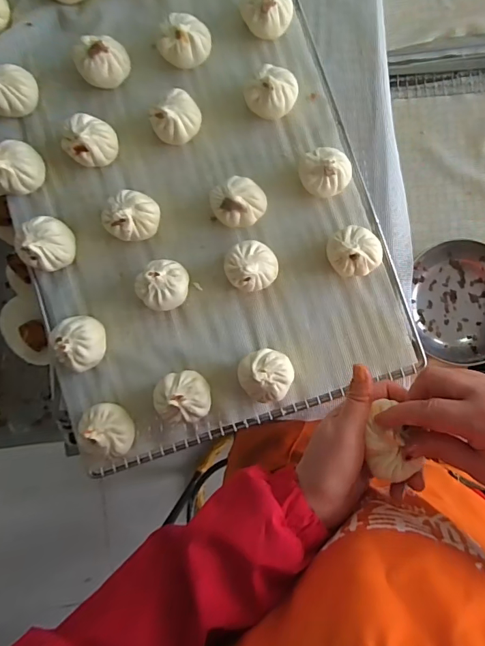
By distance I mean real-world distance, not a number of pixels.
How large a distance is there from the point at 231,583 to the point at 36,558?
5.853ft

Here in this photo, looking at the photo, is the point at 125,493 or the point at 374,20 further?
the point at 125,493

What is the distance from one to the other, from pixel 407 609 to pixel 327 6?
1.909ft

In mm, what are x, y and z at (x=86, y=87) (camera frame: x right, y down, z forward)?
(-171, -276, 500)

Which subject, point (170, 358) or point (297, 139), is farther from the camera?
point (170, 358)

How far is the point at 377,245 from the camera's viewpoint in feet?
1.36

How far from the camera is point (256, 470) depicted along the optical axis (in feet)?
1.11

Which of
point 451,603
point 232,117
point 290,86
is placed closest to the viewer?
point 451,603

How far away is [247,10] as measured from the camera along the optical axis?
16.93 inches

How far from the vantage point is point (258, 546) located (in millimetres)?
302

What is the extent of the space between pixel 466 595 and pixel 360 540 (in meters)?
0.07

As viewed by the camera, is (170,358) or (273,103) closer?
(273,103)

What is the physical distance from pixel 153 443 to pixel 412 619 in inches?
13.44

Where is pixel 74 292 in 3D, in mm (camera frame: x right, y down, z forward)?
(-181, -40, 523)

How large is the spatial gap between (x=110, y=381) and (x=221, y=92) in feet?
1.17

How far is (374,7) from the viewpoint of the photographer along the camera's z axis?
429 mm

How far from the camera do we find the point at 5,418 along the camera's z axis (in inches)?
27.61

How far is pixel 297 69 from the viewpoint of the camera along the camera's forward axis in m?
0.45

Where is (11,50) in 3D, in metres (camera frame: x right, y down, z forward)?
(-0.258, -0.319, 0.514)

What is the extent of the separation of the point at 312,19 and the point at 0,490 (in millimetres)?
1896

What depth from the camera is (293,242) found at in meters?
0.47

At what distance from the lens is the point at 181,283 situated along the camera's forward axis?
1.521 feet

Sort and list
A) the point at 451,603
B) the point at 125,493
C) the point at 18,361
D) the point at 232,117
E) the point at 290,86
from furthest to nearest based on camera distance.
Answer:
the point at 125,493, the point at 18,361, the point at 232,117, the point at 290,86, the point at 451,603
